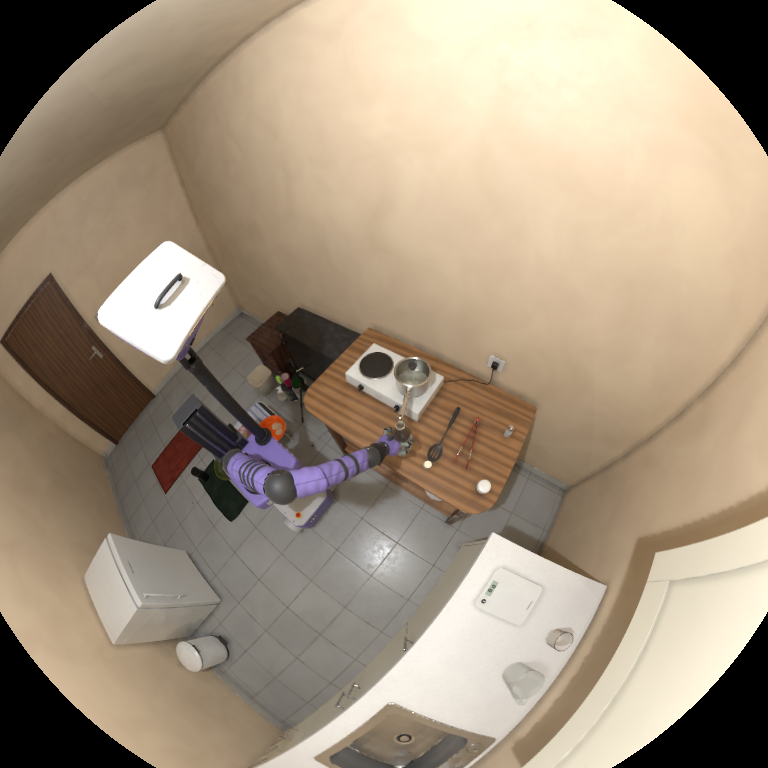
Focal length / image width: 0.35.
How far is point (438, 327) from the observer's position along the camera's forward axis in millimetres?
1379

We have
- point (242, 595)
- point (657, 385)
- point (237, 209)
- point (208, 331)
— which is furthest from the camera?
point (208, 331)

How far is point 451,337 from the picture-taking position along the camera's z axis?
137.2 centimetres

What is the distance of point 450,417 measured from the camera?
4.297 ft

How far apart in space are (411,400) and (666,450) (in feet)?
4.208

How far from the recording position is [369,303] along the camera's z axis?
158.1cm

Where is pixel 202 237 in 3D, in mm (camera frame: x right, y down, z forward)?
(-2099, -1694, 2293)

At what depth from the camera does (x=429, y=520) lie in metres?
1.684

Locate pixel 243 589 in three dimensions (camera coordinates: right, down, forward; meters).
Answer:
(-1.054, 1.542, 1.409)

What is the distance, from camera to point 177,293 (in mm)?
495

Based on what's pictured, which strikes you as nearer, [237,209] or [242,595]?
[242,595]

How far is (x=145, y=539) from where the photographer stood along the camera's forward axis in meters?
1.562

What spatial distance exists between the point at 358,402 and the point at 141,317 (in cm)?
110.2

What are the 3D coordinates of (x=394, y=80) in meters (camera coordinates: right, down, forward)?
(0.036, -1.050, 0.498)

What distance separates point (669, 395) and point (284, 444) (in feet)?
8.341

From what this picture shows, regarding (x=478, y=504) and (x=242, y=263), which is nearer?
(x=478, y=504)

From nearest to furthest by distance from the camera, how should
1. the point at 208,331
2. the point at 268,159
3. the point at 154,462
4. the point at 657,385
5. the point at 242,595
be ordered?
1. the point at 657,385
2. the point at 268,159
3. the point at 242,595
4. the point at 154,462
5. the point at 208,331

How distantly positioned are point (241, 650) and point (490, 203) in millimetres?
3012

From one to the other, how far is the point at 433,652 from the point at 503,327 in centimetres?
134.6

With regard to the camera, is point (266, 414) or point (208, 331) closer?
point (266, 414)

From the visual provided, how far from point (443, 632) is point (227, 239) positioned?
10.432 ft

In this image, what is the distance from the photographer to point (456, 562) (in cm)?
124.3

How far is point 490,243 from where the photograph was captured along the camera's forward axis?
85.8cm
